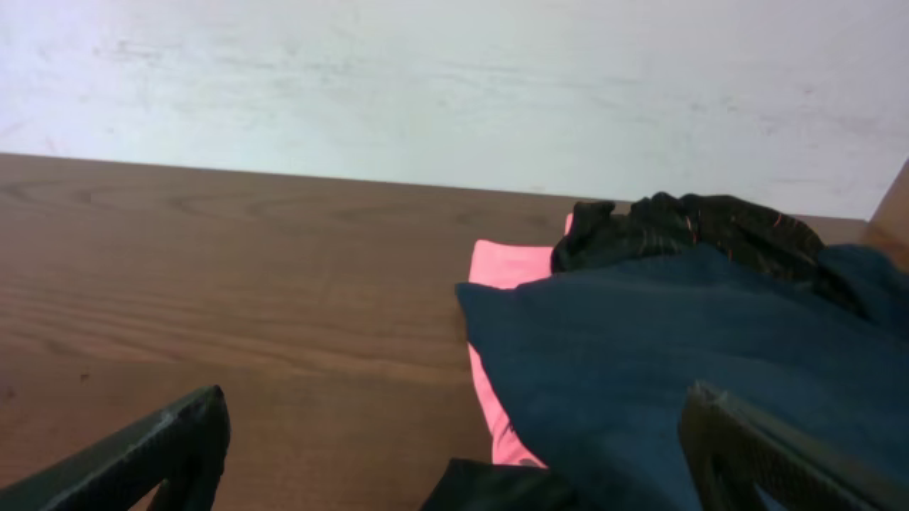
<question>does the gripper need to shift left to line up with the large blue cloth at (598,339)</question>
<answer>No.</answer>
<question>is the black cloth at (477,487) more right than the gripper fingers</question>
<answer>Yes.</answer>
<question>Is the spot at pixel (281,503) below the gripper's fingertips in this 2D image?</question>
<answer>Yes.</answer>
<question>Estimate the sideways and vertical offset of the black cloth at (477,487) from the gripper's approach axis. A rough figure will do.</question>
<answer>Right by 1 centimeter, down by 14 centimeters.</answer>
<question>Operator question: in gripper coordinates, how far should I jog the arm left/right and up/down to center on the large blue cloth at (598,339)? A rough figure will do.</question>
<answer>Right by 10 centimeters, down by 12 centimeters.</answer>
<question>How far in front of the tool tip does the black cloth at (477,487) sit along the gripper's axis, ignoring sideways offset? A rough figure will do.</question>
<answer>10 centimeters.</answer>
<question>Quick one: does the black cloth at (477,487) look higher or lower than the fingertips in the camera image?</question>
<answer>The black cloth at (477,487) is lower in the camera image.</answer>
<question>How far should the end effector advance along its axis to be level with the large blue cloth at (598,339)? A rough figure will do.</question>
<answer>19 centimeters.</answer>
